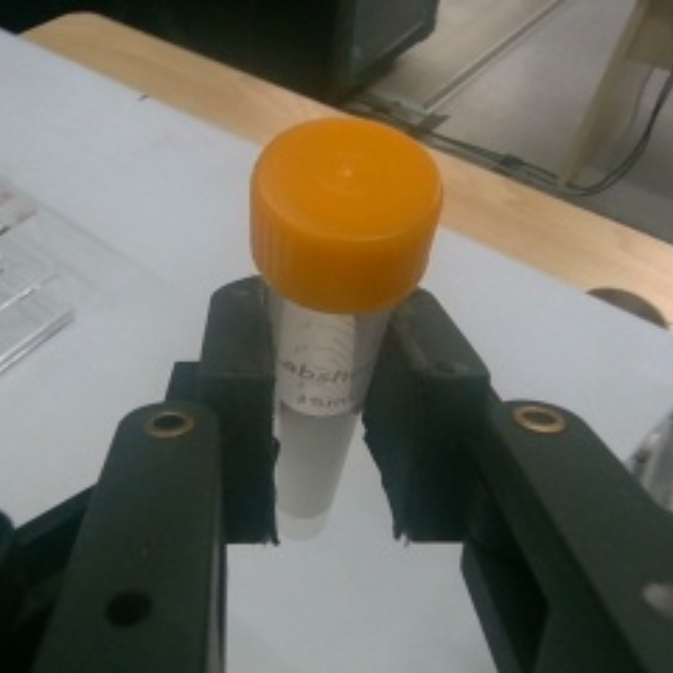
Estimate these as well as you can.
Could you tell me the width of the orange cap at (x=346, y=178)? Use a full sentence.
The physical width of the orange cap at (x=346, y=178) comes out to 18mm.
